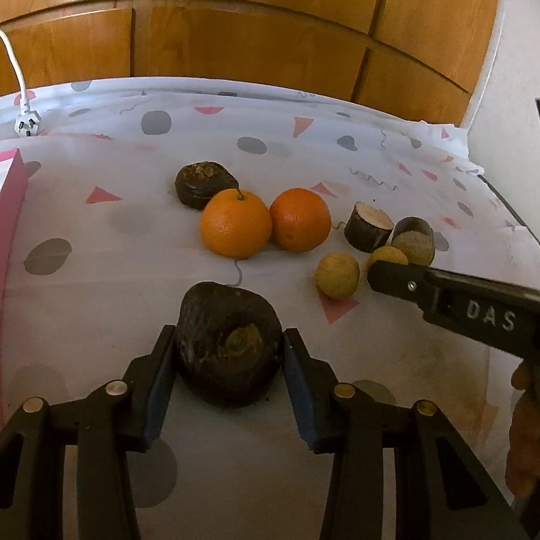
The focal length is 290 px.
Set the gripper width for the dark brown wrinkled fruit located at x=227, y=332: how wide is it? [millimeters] Just about 42 millimeters.
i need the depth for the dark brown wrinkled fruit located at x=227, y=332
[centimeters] 10.0 centimeters, roughly.
